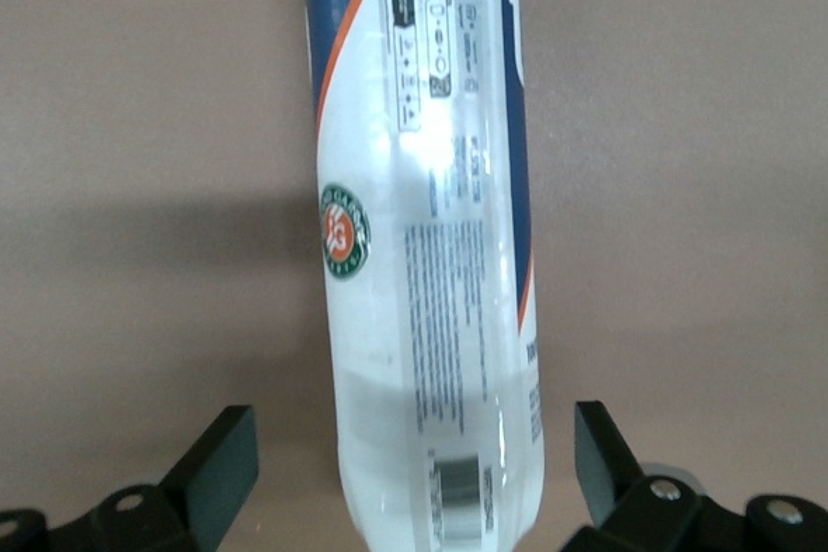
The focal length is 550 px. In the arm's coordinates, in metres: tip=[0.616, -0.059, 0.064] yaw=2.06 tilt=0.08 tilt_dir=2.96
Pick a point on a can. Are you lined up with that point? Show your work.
Can: pixel (428, 229)
Spot straight below the gripper: (416, 414)
Error right in the image ≈ 0.004 m
Error up in the image ≈ 0.056 m
Image right, in the arm's axes = (cos(yaw), sin(yaw)) = (cos(2.06), sin(2.06)) = (-0.470, 0.883)
Image up, in the arm's axes = (-sin(yaw), cos(yaw)) = (-0.883, -0.470)
Move = error right × image right + error up × image up = 0.004 × (-0.470, 0.883) + 0.056 × (-0.883, -0.470) = (-0.051, -0.023) m
New position = tip + move = (0.616, -0.059) + (-0.051, -0.023) = (0.565, -0.082) m
Length of the move = √((-0.051)² + (-0.023)²) = 0.056 m
Lined up (within 0.02 m)? 0.056 ≥ 0.02, so no
